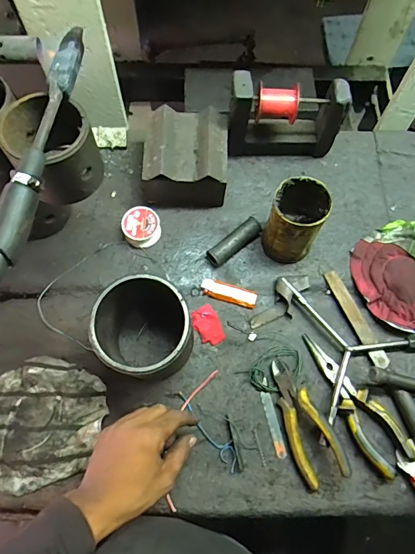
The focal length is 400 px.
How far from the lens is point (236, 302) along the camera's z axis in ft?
1.883

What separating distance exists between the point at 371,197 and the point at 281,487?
45.6cm

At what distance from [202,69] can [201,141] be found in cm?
48.7

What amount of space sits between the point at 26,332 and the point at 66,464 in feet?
0.606

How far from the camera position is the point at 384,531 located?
1.141 m

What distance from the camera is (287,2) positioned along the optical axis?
1757 mm

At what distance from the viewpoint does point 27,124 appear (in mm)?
423

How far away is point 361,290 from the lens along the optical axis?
1.893ft

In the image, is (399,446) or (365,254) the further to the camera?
(365,254)

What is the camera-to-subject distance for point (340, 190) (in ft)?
2.133

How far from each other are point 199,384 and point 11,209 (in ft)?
1.064

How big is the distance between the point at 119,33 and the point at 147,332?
2.588ft

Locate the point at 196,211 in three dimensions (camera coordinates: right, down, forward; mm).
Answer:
(-18, -104, 634)

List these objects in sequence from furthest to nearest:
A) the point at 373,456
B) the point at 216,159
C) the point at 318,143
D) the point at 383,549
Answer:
1. the point at 383,549
2. the point at 318,143
3. the point at 216,159
4. the point at 373,456

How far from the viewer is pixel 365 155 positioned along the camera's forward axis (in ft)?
2.215

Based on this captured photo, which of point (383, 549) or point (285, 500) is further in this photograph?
point (383, 549)

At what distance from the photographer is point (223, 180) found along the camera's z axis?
0.565 meters

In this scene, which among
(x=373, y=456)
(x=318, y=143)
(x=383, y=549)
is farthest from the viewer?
(x=383, y=549)

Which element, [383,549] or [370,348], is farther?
[383,549]

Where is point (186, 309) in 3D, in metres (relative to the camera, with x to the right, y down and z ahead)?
(-0.023, 0.036, 0.435)

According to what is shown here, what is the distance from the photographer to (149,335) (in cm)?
55.6

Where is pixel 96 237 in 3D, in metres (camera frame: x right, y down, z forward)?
(-0.169, -0.061, 0.606)

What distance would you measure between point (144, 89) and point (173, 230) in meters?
0.707
